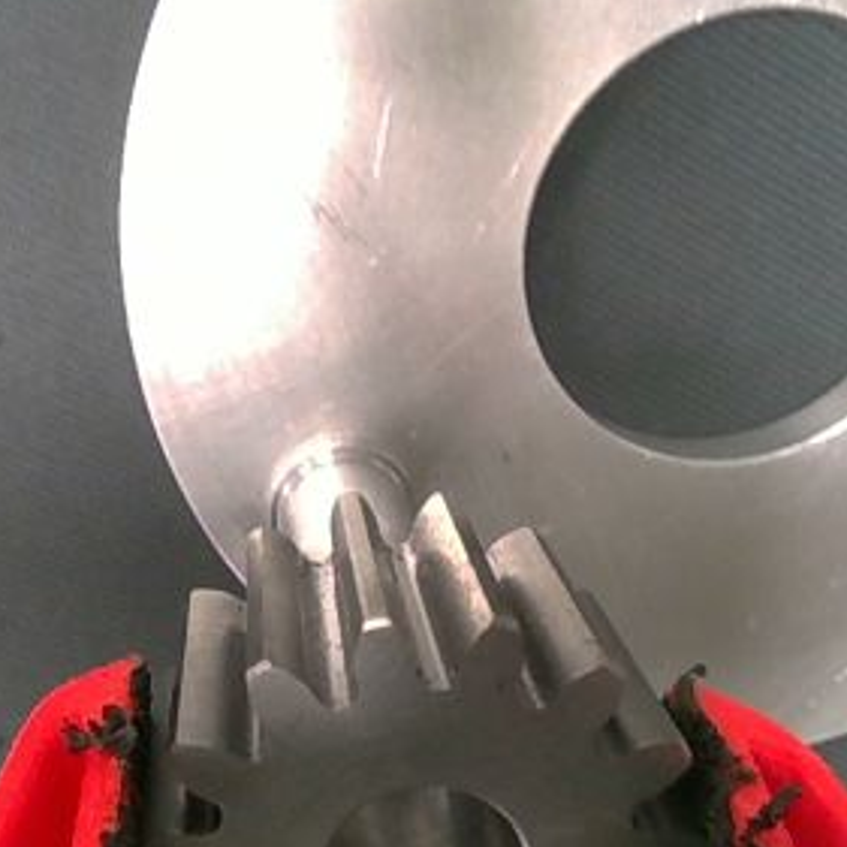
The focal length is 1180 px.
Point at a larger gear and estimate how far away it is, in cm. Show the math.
Location: (423, 749)
Edges: (161, 781), (655, 808)
Span in pixels = sqrt((655 - 161)^2 + (808 - 781)^2) = 495 px
True span ≈ 3.6 cm
Depth = focal length * true span / span in pixels = 1180 * 3.6 / 495 = 8.6 cm
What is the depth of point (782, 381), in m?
0.143
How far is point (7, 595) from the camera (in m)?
0.145
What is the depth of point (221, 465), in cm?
13.4
